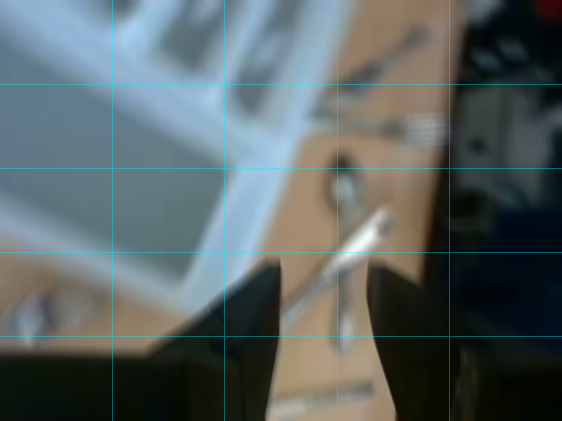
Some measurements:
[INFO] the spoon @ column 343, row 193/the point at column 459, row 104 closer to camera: The spoon @ column 343, row 193
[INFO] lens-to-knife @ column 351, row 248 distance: 35.2cm
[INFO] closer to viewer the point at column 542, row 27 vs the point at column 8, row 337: The point at column 8, row 337
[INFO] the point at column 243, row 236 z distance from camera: 25.4cm
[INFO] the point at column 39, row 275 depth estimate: 20.8cm
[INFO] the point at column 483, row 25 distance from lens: 61.4cm
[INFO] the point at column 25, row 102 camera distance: 21.6cm
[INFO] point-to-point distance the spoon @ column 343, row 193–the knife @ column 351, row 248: 5.2cm
